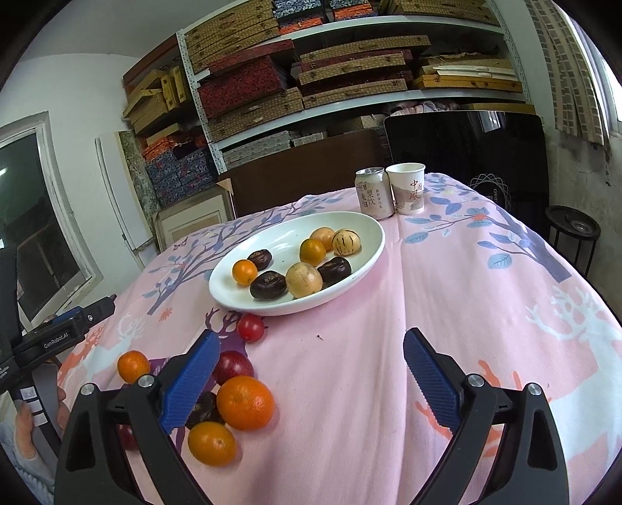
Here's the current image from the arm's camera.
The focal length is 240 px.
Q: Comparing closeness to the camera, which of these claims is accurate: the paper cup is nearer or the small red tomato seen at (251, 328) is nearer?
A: The small red tomato is nearer.
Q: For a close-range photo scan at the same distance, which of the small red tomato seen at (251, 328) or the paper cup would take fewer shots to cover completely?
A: The small red tomato.
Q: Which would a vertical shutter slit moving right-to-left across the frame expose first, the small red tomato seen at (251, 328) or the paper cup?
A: The paper cup.
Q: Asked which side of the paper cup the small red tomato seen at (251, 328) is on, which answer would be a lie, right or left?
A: Right.
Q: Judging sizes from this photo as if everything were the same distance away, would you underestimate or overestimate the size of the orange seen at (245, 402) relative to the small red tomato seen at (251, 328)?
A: Overestimate.
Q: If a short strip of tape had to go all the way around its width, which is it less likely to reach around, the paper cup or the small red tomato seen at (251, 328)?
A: The paper cup.
